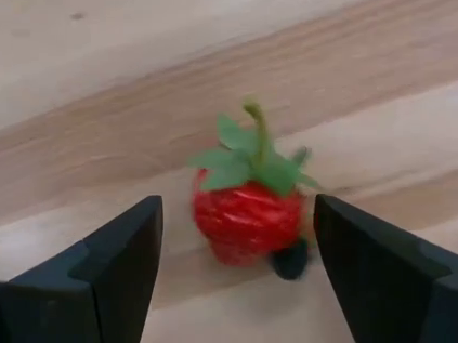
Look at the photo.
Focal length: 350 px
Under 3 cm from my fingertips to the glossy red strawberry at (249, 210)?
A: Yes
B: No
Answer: A
